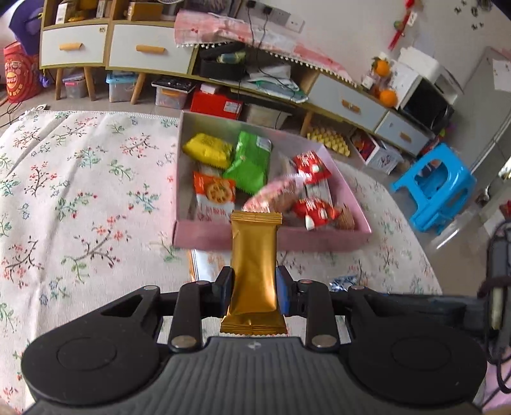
What would you say the width of the green bag at x=247, y=170 is (centimeters)?
=> 4.4
Please identify which of the blue stool at x=440, y=195 and the green bag at x=247, y=170 is nearest the camera.
=> green bag
Find the distance between the green bag at x=247, y=170 and the red box at x=211, y=104. Measure in centimeters.
=> 85.2
